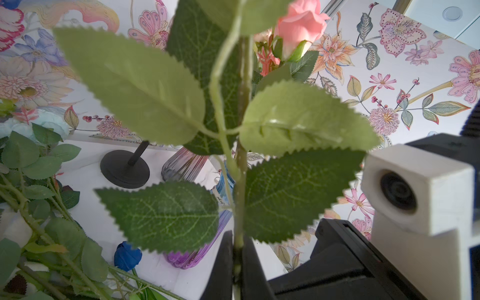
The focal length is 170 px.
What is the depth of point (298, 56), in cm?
18.8
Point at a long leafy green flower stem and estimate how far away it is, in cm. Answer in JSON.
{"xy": [114, 269], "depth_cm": 26.1}
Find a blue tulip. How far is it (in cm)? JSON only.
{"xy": [127, 257], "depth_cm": 27.0}
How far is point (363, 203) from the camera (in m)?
0.622
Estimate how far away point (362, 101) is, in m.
0.656
